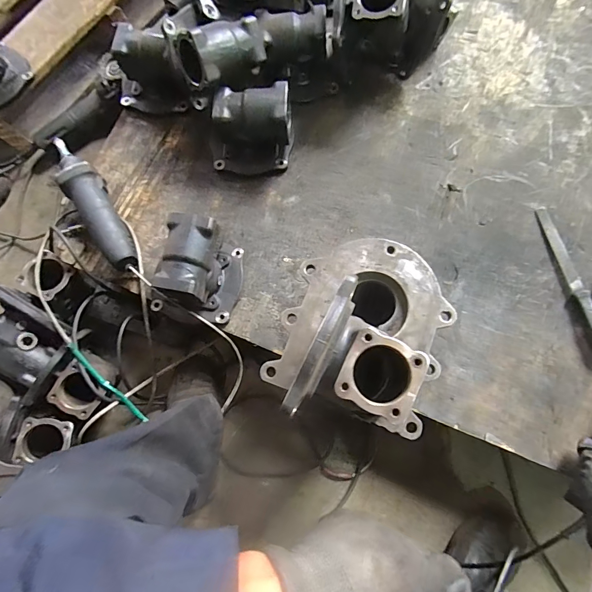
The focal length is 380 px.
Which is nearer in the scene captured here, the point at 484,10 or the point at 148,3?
the point at 484,10

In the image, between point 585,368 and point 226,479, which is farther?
point 226,479

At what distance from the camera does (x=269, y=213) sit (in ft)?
2.268

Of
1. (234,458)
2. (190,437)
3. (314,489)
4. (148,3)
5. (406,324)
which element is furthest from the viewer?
(148,3)

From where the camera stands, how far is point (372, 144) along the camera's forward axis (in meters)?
0.708

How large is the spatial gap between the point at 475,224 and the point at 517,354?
0.229 metres

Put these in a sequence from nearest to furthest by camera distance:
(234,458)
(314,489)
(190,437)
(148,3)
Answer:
(190,437), (314,489), (234,458), (148,3)

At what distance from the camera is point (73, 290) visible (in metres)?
0.724

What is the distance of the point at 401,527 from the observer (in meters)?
0.669

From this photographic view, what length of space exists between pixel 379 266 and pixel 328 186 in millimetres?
266

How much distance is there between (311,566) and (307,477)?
45.8 cm

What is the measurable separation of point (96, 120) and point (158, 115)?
0.240 metres

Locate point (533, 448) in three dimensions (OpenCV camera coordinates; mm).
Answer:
(358, 230, 566)

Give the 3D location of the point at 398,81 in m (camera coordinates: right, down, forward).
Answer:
(0.201, -0.420, 0.735)

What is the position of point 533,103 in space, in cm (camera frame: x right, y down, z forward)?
(44.7, -36.1, 70.6)

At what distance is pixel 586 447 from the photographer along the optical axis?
1.711 ft

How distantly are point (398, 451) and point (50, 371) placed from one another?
0.631 metres

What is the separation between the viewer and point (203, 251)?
58.1cm

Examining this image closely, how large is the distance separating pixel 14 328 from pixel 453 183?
0.813m

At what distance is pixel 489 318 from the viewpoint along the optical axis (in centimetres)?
61.8

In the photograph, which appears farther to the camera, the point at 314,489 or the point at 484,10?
the point at 484,10

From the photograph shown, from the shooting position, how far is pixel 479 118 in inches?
27.75

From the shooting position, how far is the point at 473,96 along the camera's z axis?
28.30 inches
